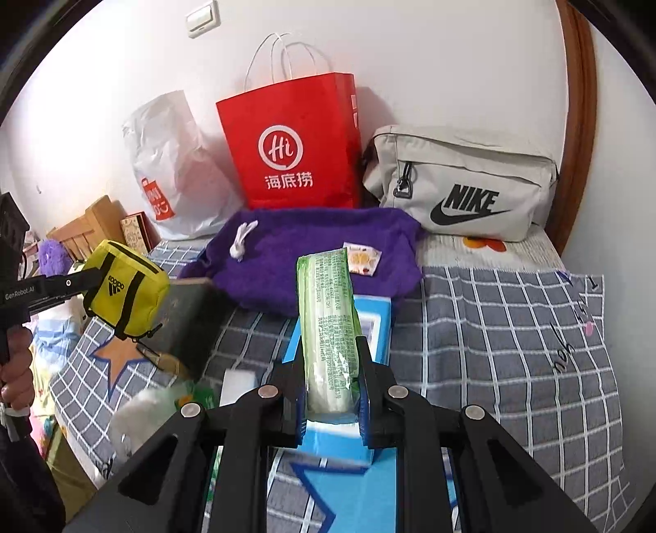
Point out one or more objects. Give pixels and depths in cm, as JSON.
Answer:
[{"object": "checked bedspread", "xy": [492, 328], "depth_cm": 26.5}, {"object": "purple towel", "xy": [287, 249], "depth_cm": 42.7}, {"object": "green tissue pack", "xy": [328, 316], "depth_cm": 9.8}, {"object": "blue box", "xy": [369, 324], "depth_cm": 22.9}]

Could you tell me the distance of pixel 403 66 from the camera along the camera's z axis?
0.337 m

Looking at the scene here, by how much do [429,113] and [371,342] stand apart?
44.8 cm

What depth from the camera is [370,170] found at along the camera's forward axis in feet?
1.401

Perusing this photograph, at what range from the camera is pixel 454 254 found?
37.2 centimetres

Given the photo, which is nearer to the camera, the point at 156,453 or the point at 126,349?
the point at 156,453

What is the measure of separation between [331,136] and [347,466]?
0.436 meters

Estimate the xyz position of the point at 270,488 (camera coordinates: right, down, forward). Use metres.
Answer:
(-0.058, 0.195, 0.169)

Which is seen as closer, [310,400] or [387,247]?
[310,400]

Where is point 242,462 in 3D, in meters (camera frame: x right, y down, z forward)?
(-0.023, 0.047, 0.049)

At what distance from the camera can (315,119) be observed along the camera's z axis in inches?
13.55

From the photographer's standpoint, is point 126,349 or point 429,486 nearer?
point 429,486

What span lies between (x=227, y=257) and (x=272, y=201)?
0.143 m

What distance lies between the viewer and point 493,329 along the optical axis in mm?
264

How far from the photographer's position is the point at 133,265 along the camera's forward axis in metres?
0.183

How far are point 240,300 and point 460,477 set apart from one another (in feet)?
1.047

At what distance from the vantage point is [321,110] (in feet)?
1.086

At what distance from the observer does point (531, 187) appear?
1.019 feet
